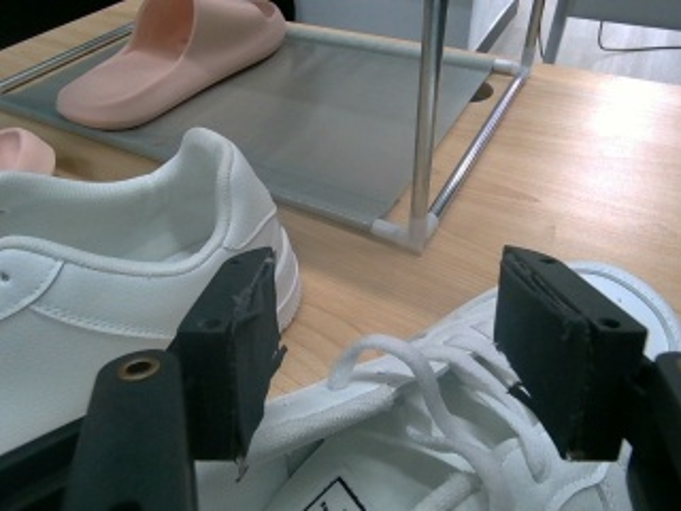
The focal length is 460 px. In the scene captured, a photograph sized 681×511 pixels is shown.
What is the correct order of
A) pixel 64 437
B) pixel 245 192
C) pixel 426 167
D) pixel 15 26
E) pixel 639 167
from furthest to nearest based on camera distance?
pixel 15 26, pixel 639 167, pixel 426 167, pixel 245 192, pixel 64 437

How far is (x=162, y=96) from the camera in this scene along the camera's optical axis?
412 mm

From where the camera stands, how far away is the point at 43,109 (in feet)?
1.472

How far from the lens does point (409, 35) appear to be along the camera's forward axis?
1.682 m

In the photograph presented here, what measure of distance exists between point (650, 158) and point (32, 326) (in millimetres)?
393

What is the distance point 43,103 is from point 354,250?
1.230ft

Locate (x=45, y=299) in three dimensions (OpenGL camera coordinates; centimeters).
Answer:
(-10.4, -1.5, -16.5)

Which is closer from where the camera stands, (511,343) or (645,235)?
(511,343)

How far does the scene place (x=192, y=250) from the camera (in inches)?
10.41

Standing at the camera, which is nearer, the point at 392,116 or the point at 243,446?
the point at 243,446

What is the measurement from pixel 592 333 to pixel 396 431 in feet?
0.264

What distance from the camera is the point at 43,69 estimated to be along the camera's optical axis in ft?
1.681

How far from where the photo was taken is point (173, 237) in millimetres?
258

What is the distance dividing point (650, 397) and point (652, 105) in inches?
16.49

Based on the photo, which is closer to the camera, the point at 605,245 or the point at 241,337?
the point at 241,337

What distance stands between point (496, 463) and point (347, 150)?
290 mm

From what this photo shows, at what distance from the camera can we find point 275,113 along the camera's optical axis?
1.355 feet

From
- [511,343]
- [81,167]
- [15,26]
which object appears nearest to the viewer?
[511,343]

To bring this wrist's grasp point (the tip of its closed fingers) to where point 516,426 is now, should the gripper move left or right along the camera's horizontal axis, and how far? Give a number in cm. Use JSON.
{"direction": "right", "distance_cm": 3.8}

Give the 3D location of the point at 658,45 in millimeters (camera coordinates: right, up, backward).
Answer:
(1269, 836, -1805)

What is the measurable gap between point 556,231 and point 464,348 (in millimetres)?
176

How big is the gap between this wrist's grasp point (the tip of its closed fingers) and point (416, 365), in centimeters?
2.7

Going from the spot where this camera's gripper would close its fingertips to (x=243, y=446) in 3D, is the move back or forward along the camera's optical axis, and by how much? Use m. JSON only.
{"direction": "back", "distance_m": 0.034}

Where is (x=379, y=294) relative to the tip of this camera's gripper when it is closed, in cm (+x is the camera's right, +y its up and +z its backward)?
(1.2, -1.6, -15.6)

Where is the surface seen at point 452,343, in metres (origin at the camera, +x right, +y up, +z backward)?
(0.038, -0.030, -0.157)

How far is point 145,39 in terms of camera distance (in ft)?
1.508

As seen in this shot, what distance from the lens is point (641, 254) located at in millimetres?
276
